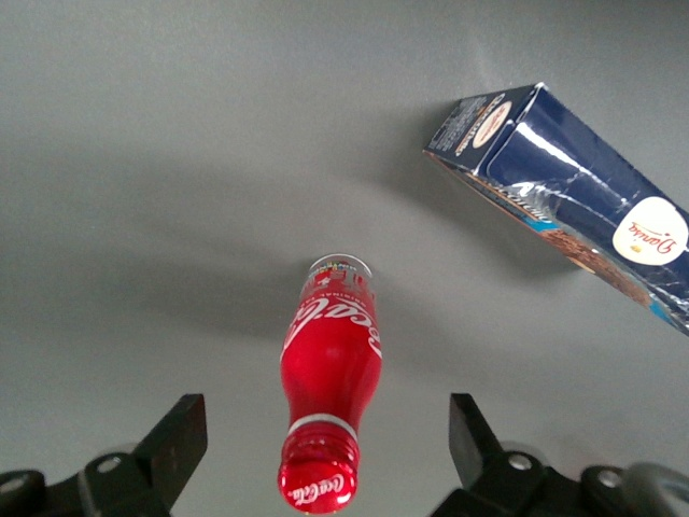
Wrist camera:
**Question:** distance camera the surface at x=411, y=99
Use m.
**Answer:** 0.277 m

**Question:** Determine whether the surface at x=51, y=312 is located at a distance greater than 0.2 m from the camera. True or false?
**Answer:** True

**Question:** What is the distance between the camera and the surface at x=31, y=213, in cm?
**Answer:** 29.8 cm

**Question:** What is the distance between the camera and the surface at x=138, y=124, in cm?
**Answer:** 28.0 cm

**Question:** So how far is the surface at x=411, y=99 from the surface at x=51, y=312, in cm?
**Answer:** 31.7 cm

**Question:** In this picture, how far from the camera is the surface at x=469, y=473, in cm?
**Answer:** 11.0 cm

